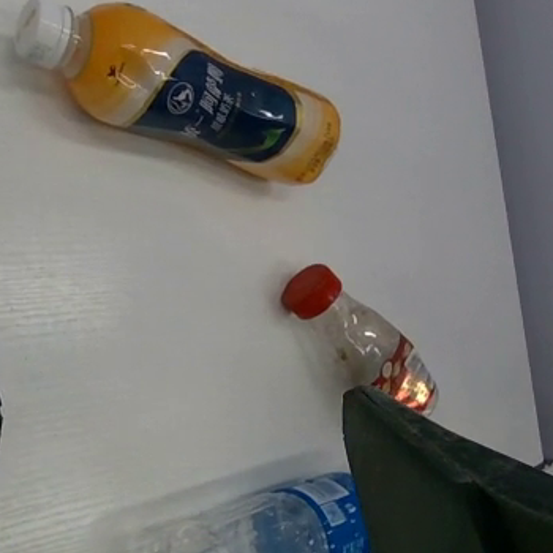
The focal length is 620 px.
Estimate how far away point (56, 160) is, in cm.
34.3
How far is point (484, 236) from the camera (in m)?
0.69
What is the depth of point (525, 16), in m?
0.77
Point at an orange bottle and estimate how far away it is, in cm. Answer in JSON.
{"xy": [139, 75], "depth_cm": 32.2}
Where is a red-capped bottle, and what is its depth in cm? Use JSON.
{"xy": [378, 356], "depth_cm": 45.4}
